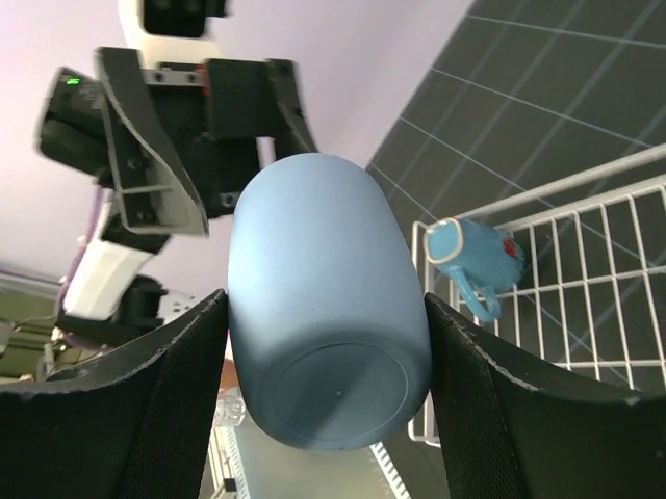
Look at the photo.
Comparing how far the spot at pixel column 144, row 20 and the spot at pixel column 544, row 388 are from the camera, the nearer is the spot at pixel column 544, row 388.
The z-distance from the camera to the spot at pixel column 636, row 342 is 411 mm.
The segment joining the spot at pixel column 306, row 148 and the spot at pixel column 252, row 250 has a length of 129 mm.
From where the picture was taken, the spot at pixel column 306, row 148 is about 248 mm away.
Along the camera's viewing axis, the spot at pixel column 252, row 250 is 136 mm out.
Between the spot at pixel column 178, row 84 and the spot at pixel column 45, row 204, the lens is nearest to the spot at pixel column 178, row 84.
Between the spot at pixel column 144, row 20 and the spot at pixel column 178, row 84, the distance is 42 mm.
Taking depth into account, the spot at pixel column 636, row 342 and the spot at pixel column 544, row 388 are 446 mm apart.
